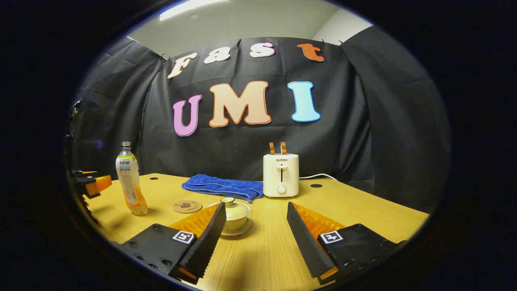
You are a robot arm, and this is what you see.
(1) How far should the folded blue towel at 222,186 move left/right, up/down and forward/back, in the camera's frame, to reach where the white toaster at 280,175 is? Report lengths in mm.
Solution: 221 mm to the right; 71 mm up; 55 mm back
(2) i want the white toaster at 280,175 where the teacup at 235,214 is. how far left/right, up/down and forward/back in camera terms? Report lengths in mm.
Solution: 117 mm to the left; 32 mm down; 228 mm back
(3) Is the white toaster less than 60 mm wide from edge to edge?
Solution: no
